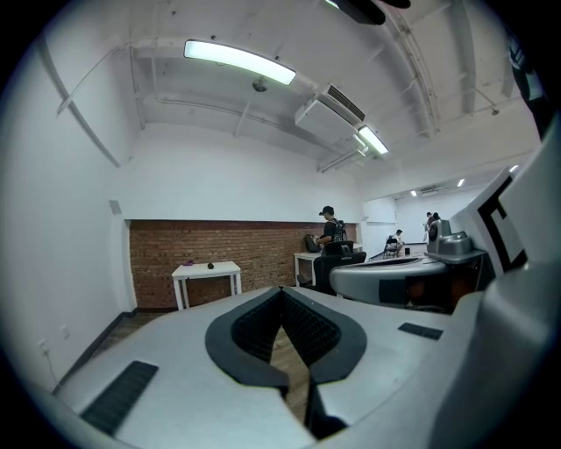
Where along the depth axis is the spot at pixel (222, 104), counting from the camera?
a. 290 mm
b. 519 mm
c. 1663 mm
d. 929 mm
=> c
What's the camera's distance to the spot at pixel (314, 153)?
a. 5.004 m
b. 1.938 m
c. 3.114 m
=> c
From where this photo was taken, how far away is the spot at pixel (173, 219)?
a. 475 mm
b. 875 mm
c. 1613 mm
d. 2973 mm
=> c
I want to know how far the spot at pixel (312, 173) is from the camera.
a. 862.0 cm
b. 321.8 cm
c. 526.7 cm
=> b
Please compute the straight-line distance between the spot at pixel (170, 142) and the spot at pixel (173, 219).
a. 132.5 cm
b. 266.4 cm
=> a
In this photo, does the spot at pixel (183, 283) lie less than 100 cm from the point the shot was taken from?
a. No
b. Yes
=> a
